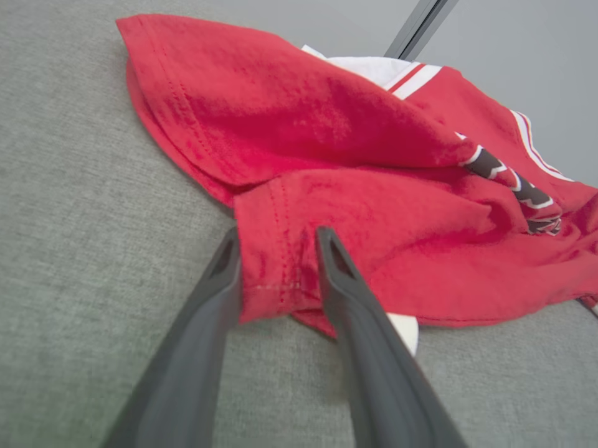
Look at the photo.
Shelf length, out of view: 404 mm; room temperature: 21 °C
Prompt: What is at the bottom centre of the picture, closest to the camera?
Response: Two blurry grey gripper fingers are there.

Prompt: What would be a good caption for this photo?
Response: A gripper reaches down to a crumpled red garment with white and dark trim.

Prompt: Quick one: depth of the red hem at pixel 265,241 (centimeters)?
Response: The depth is 10.8 centimetres.

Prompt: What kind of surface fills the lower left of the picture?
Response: A plain grey-green surface

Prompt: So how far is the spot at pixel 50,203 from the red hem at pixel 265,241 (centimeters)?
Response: approx 8.0 centimetres

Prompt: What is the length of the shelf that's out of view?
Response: 404 mm

